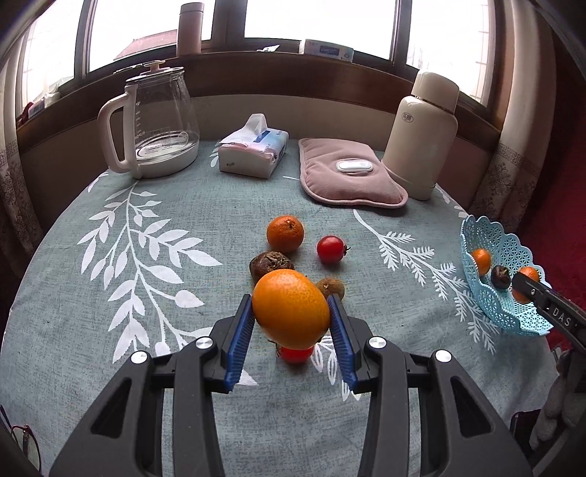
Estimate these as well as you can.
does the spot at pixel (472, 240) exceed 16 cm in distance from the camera Yes
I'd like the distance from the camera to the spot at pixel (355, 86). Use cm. 46.2 cm
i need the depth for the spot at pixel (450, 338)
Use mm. 174 mm
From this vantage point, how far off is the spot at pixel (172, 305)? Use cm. 17.8 cm
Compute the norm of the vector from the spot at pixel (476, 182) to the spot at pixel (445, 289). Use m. 0.849 m
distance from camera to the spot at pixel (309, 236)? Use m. 0.263 m
